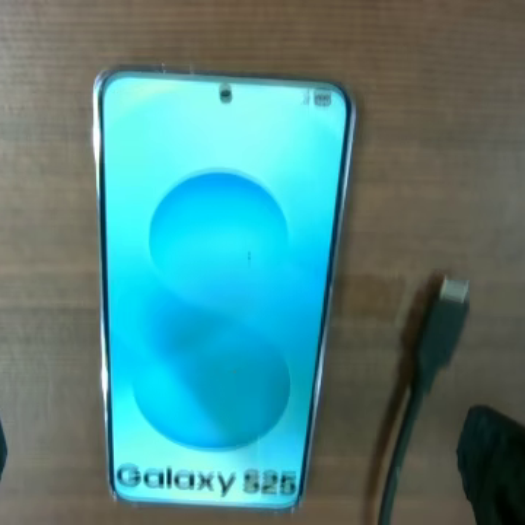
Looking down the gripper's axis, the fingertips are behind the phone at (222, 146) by 6.1 centimeters.
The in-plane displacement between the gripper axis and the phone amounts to 0.3 centimeters to the left and 4.4 centimeters up.
